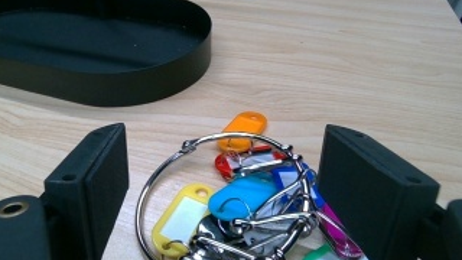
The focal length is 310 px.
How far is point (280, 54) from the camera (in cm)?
29.2
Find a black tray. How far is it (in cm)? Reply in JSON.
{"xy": [101, 46], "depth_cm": 30.7}
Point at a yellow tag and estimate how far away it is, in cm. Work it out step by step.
Location: (185, 211)
Endpoints: (167, 210), (196, 226)
Apparent size = sqrt((196 - 167)^2 + (226 - 210)^2) = 33 px
Real size: about 1.7 cm
Depth = focal length * real size / apparent size = 310 * 1.7 / 33 = 16.0 cm
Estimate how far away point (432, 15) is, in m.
0.352
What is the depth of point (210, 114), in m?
0.228
